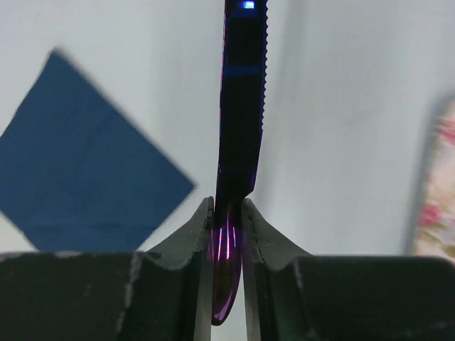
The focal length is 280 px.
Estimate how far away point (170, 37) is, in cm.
25.8
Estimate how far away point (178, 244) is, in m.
0.086
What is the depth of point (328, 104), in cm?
24.3
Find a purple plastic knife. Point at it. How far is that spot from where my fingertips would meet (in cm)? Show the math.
Where the fingertips would meet: at (228, 203), depth: about 14.9 cm
Purple plastic knife: at (242, 99), depth: about 12.2 cm
Forward = object depth - fingertip depth = 12.2 - 14.9 = -2.7 cm
Right of the fingertips: about 0.6 cm
Down from the fingertips: about -4.9 cm
Total distance = sqrt(forward^2 + right^2 + down^2) = sqrt((-2.7)^2 + 0.6^2 + (-4.9)^2) = 5.6 cm
